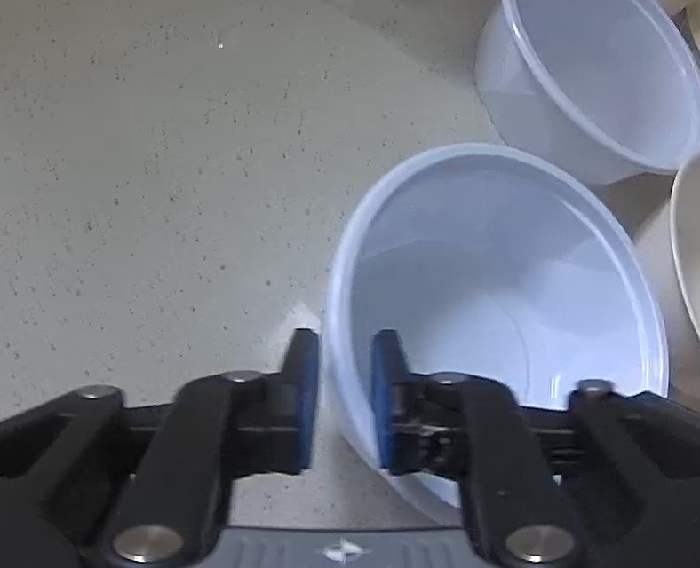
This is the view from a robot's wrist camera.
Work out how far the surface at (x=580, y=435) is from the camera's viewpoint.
Approx. 9.1 cm
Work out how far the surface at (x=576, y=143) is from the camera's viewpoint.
Approx. 23.6 cm
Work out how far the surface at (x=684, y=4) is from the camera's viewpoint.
Approx. 31.5 cm
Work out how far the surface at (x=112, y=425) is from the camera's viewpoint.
Approx. 8.8 cm
